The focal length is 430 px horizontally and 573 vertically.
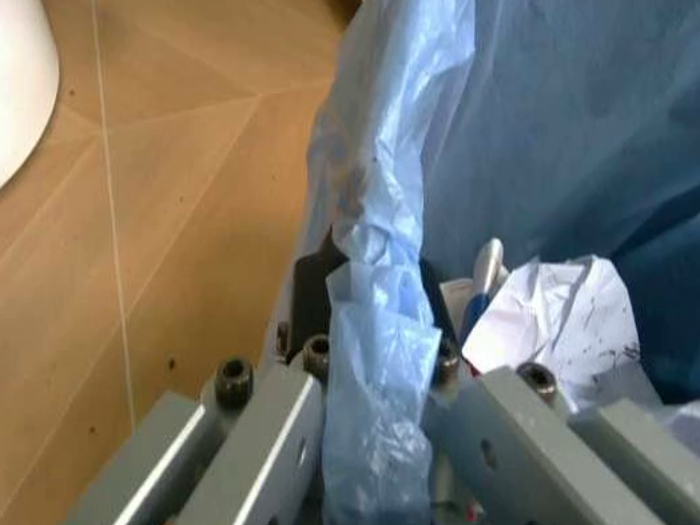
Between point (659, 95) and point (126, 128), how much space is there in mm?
535

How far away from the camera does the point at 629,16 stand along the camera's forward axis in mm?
164

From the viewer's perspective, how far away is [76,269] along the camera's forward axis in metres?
0.44

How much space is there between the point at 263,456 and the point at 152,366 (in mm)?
400

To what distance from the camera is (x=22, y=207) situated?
45.5 centimetres

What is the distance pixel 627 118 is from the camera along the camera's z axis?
181 millimetres

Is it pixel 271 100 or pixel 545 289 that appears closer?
pixel 545 289

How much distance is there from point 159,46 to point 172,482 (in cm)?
61.4

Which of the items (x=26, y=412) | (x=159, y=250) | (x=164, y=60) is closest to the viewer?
(x=26, y=412)

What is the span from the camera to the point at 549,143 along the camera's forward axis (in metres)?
0.19

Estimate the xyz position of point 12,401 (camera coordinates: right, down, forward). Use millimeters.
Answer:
(-316, 98, 384)

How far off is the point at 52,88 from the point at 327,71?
356mm

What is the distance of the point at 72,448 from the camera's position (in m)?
0.38

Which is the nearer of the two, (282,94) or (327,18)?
(282,94)

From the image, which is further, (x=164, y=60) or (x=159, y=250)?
(x=164, y=60)

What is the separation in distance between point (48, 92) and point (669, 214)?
600 mm

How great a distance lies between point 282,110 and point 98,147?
0.23 m

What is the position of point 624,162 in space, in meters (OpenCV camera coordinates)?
(0.116, -0.032, 0.189)

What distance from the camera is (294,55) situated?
61.7 cm

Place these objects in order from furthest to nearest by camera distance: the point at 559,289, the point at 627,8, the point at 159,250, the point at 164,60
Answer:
the point at 164,60, the point at 159,250, the point at 559,289, the point at 627,8

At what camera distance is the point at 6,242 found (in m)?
0.44

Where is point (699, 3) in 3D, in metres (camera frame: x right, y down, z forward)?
(0.123, -0.069, 0.158)

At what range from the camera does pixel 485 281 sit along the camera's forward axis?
0.19m
